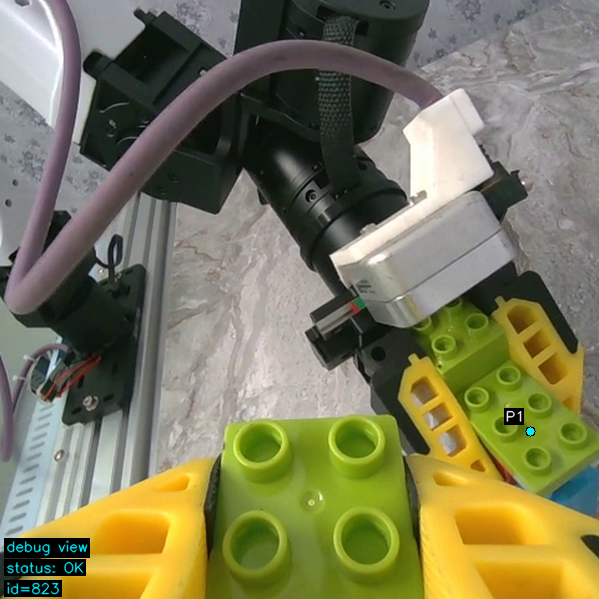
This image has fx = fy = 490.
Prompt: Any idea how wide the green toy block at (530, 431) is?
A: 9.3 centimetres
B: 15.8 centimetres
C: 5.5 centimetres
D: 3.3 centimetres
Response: D

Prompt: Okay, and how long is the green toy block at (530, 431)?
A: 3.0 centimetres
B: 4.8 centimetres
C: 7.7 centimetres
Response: B

